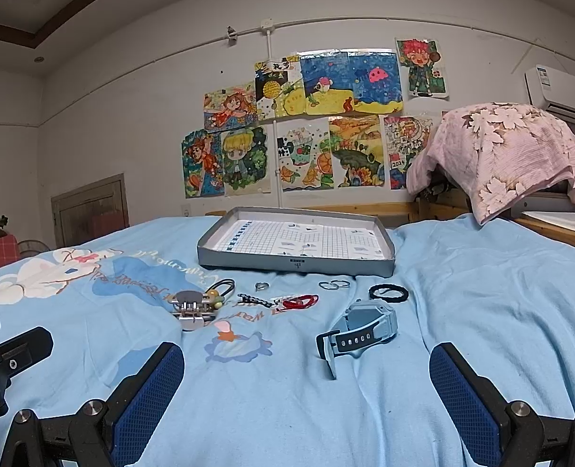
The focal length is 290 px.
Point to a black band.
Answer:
[389,293]

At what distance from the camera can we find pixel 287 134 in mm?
1412

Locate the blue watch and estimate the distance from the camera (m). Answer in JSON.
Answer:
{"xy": [361, 331], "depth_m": 0.237}

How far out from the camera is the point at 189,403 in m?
0.160

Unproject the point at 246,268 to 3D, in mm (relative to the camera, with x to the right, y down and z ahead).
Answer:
(-71, 60, 503)

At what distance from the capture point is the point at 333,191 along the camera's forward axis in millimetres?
1414

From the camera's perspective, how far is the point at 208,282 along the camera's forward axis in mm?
460

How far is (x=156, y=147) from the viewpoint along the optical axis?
1558mm

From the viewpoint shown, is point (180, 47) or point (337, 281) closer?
point (337, 281)

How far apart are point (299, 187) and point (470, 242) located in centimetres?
105.2

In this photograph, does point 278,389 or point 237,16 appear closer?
point 278,389

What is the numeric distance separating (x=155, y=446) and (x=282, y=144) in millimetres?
1420

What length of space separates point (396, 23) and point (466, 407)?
5.713 feet

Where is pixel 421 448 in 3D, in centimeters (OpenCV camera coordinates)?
(8.1, 12.9, 12.7)

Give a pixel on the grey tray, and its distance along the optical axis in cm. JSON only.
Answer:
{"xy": [296, 266], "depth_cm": 47.3}

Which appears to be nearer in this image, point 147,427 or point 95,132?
point 147,427

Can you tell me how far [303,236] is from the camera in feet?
2.062

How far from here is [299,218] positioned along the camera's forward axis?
697 millimetres

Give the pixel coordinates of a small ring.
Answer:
[262,285]

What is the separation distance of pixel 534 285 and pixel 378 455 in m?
0.243

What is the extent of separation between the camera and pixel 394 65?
1251mm
